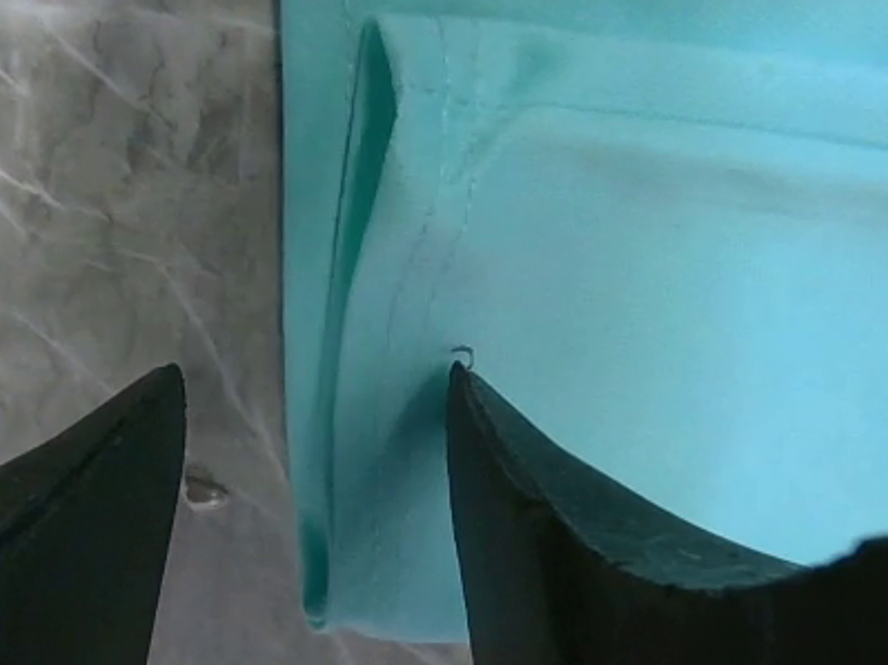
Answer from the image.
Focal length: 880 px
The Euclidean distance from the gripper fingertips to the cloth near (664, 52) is 78 mm.
